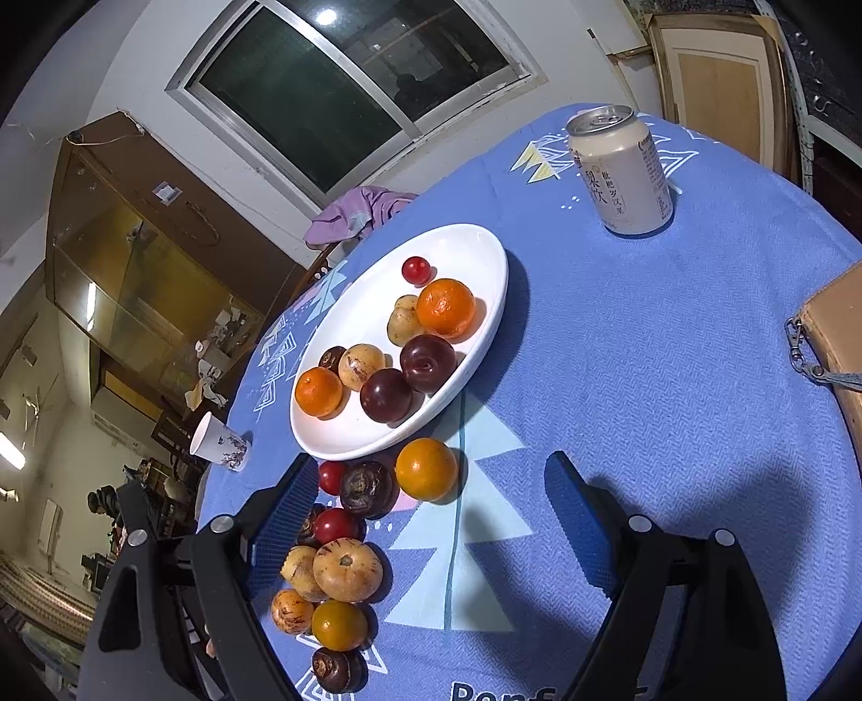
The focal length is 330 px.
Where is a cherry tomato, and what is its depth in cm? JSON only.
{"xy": [416, 270], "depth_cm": 32.9}
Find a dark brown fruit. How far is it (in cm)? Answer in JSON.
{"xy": [369, 488], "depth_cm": 21.4}
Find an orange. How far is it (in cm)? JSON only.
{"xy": [427, 469], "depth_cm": 17.9}
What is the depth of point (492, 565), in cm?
15.2
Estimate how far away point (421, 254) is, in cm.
35.7
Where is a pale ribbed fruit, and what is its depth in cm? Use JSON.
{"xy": [348, 570], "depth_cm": 17.0}
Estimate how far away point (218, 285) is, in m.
1.070
